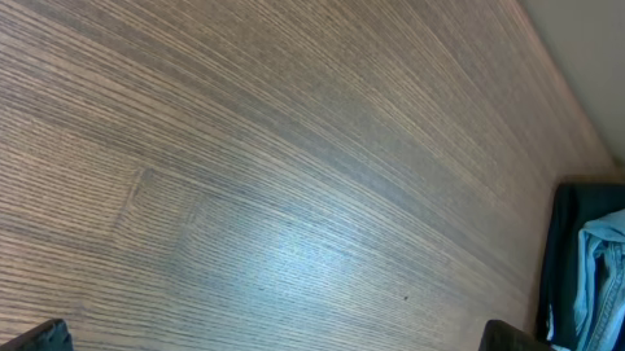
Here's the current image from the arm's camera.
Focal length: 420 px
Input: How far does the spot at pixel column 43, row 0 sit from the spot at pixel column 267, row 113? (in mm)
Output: Best guess: 124 millimetres.
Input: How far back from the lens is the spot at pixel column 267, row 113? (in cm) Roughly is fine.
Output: Roughly 25 centimetres from the viewpoint.
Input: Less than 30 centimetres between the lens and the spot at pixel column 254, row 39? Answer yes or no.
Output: Yes
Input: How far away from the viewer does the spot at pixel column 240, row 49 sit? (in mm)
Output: The camera is 235 millimetres from the spot at pixel column 240, row 49.
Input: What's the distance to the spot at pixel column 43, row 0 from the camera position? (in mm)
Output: About 172 millimetres.
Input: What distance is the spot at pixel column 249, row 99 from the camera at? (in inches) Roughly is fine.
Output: It's about 10 inches away.
